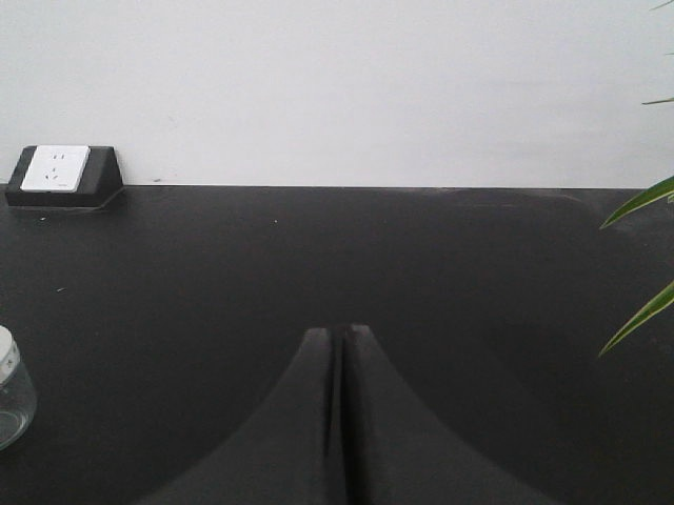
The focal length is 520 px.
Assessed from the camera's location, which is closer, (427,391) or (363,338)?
(363,338)

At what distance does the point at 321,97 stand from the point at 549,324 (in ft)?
1.528

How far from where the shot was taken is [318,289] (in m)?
0.609

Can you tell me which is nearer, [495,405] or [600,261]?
[495,405]

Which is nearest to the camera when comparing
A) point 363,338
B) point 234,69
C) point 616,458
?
point 363,338

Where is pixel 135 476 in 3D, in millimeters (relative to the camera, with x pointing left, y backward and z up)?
(153, -397, -183)

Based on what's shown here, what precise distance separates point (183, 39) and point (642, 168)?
29.26 inches

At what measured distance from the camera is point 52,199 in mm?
807

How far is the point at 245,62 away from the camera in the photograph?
0.782m

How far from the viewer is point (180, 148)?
2.819 feet

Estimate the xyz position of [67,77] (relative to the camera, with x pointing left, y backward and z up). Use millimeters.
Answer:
(415, -809, 243)

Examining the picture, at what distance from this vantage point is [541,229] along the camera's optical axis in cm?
73.5

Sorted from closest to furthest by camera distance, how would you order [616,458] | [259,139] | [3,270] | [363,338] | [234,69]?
[363,338], [616,458], [3,270], [234,69], [259,139]

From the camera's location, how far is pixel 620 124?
80.8 cm

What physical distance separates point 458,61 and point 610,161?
11.90 inches

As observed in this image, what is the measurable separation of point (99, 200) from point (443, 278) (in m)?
0.541

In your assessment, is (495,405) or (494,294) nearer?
(495,405)

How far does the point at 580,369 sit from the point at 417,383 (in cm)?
15.5

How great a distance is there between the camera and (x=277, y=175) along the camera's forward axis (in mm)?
872

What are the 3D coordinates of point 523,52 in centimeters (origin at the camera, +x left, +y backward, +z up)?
(-26.7, -75.4, 26.3)

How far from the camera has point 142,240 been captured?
71.7cm

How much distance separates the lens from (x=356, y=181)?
87.1cm
